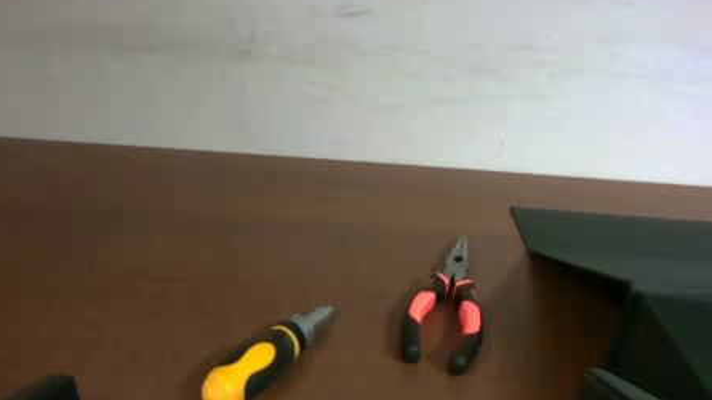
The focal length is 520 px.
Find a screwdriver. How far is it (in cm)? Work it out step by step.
Pixel: (248, 373)
Opposite edges: (256, 341), (282, 372)
Size in the image = √((282 - 256)² + (372 - 341)²) = 40 px
Real size ≈ 2.4 cm
Depth = focal length × real size / size in the image = 520 × 2.4 / 40 = 31.2 cm
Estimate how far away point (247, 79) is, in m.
0.593
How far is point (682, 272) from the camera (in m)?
0.355
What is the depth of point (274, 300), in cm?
39.1
